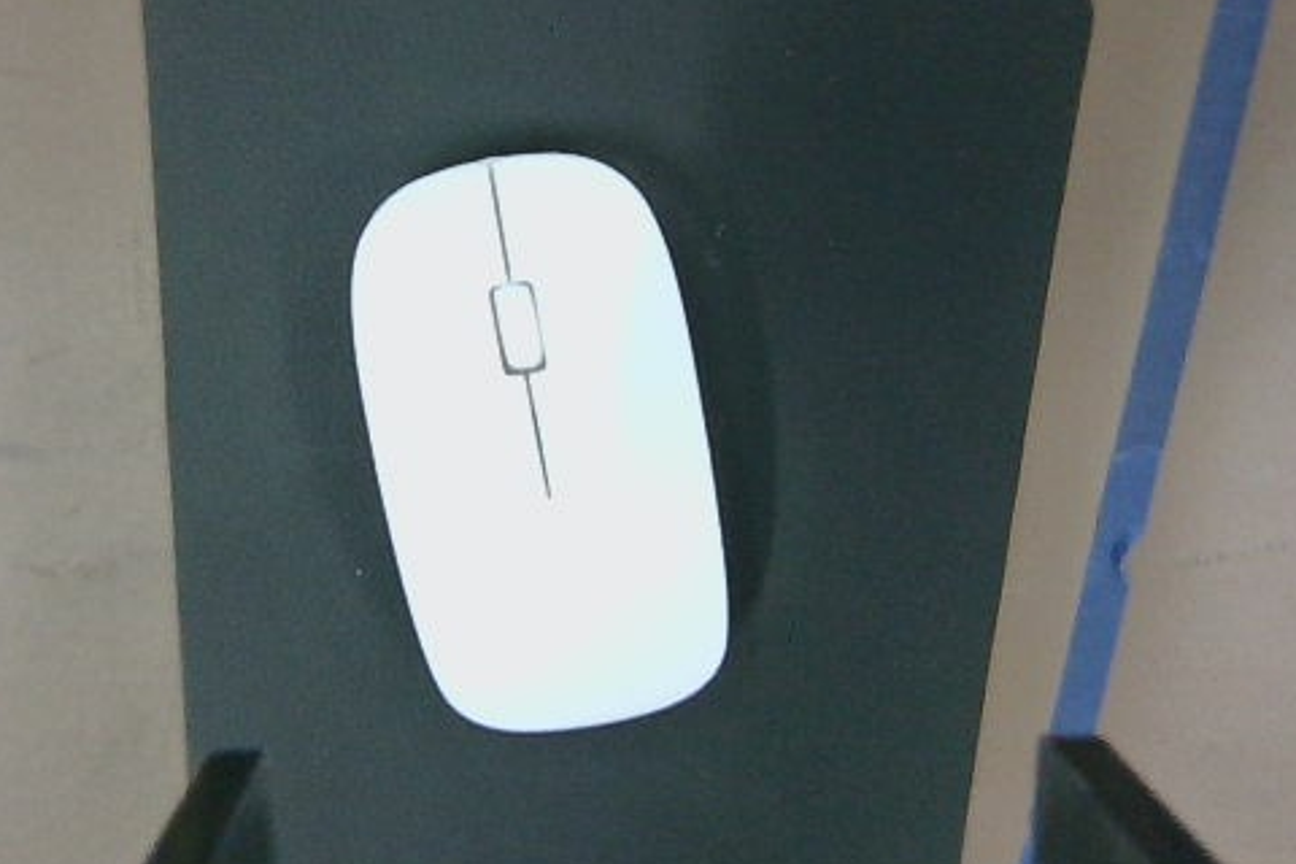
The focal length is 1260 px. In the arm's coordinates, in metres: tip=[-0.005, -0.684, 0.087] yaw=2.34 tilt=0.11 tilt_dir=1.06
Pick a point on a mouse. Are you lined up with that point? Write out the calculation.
Mouse: at (527, 371)
Where the gripper would land: (608, 566)
Gap right in the image ~ -0.013 m
Gap up in the image ~ 0.037 m
Image right, in the arm's axes = (cos(yaw), sin(yaw)) = (cos(2.34), sin(2.34)) = (-0.696, 0.718)
Image up, in the arm's axes = (-sin(yaw), cos(yaw)) = (-0.718, -0.696)
Move = gap right * image right + gap up * image up = -0.013 * (-0.696, 0.718) + 0.037 * (-0.718, -0.696) = (-0.018, -0.035) m
Target = tip + move = (-0.005, -0.684) + (-0.018, -0.035) = (-0.023, -0.719) m
Distance to move = sqrt((-0.018)**2 + (-0.035)**2) = 0.039 m
Lined up (within 0.02 m)? 0.039 >= 0.02, so no
